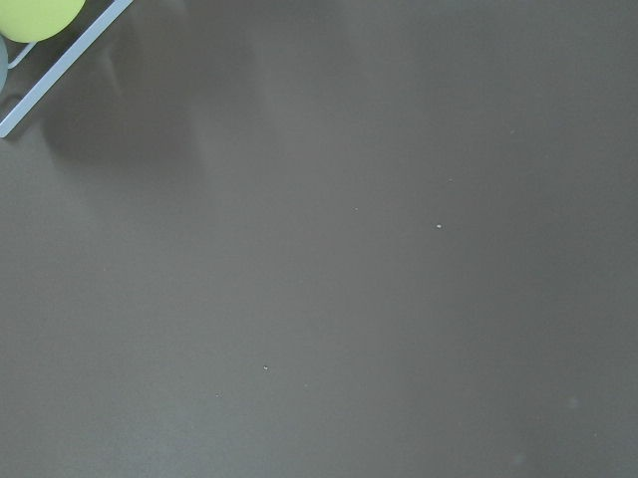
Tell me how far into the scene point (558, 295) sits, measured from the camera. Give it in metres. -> 0.380 m
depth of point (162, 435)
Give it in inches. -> 14.9 in
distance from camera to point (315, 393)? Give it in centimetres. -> 38.0 cm
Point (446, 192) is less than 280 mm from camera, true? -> no
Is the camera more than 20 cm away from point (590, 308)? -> yes
